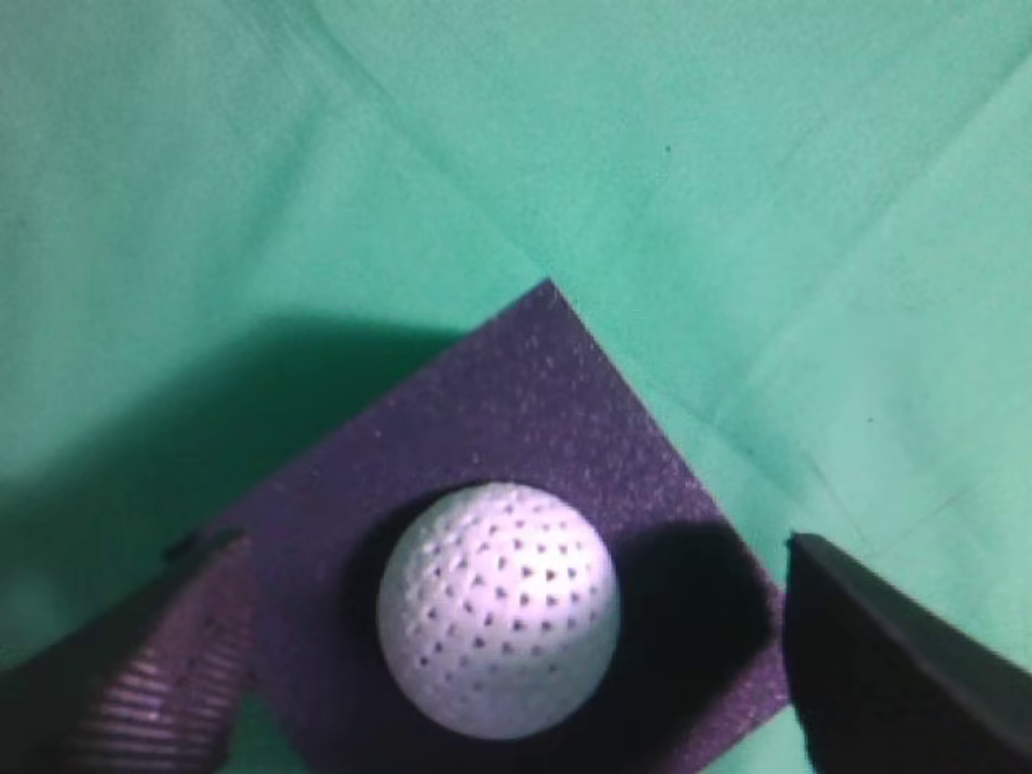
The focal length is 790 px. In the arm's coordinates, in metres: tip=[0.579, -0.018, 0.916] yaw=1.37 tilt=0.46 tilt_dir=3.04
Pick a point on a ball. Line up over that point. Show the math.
Ball: at (500, 610)
Where the gripper would land: (512, 519)
Error right in the image ≈ -0.001 m
Error up in the image ≈ -0.014 m
Image right, in the arm's axes = (cos(yaw), sin(yaw)) = (cos(1.37), sin(1.37)) = (0.199, 0.980)
Image up, in the arm's axes = (-sin(yaw), cos(yaw)) = (-0.980, 0.199)
Move = error right * image right + error up * image up = -0.001 * (0.199, 0.980) + (-0.014) * (-0.980, 0.199) = (0.014, -0.004) m
Goal = tip + move = (0.579, -0.018) + (0.014, -0.004) = (0.593, -0.022) m
Length of the move = sqrt(0.014^2 + (-0.004)^2) = 0.015 m
Already lined up (within 0.02 m)? 0.015 < 0.02, so yes
